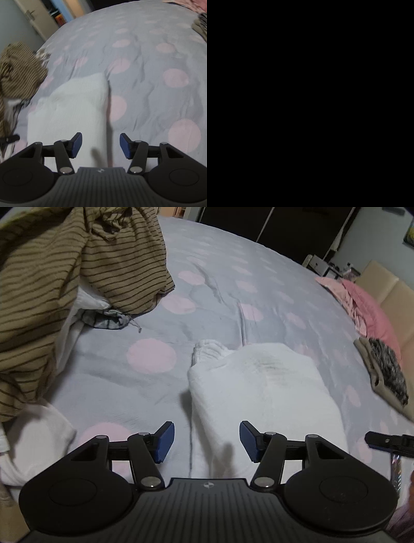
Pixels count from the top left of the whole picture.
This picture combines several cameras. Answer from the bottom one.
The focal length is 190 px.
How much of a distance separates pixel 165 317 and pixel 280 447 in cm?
29.8

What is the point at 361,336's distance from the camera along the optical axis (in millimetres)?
779

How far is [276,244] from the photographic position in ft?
6.11

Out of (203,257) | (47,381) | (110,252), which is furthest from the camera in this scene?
(203,257)

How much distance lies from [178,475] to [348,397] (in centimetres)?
41.8

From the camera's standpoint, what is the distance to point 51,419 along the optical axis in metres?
0.17

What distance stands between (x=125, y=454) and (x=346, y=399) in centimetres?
45.8

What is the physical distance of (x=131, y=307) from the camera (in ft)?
0.92

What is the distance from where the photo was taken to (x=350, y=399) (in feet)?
1.22

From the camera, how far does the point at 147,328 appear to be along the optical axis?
29.4 cm

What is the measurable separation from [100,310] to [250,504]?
1.018 ft

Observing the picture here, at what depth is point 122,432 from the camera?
7.66 inches

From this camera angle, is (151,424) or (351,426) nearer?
(151,424)

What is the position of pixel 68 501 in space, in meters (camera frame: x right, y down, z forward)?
(-0.045, 0.039, 0.040)

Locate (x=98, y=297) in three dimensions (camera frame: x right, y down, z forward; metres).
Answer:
(-0.164, -0.125, 0.237)

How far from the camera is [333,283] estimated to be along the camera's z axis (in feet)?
3.36

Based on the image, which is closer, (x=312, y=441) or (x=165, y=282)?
(x=312, y=441)
